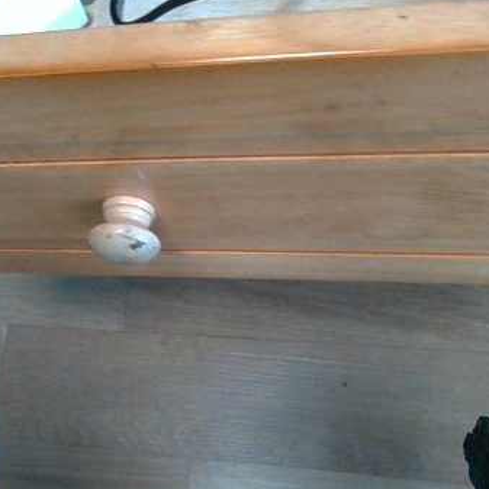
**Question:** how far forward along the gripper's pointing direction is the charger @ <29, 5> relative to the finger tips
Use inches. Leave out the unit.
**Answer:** 9.2

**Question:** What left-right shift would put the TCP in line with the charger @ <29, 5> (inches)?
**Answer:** left by 3.1

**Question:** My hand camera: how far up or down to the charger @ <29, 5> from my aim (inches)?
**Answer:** up by 2.2

